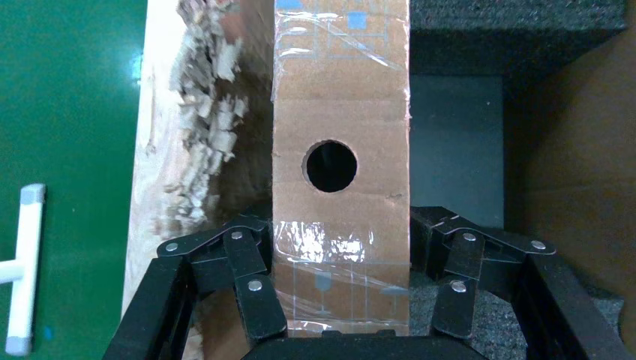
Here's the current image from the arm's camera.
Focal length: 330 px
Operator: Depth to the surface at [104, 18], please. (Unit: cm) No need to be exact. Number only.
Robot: 35
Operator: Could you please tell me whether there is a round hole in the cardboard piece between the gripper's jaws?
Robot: Yes, the cardboard piece has a round hole in it.
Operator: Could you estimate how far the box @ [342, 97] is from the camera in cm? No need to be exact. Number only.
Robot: 13
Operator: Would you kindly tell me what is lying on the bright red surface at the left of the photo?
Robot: The surface is green; a white T-shaped object.
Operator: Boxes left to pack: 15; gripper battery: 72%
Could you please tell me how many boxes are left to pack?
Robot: 15 boxes
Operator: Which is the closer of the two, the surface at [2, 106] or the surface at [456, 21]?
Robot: surface at [456, 21]
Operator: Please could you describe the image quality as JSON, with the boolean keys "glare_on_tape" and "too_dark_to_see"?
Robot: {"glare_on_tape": true, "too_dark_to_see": false}
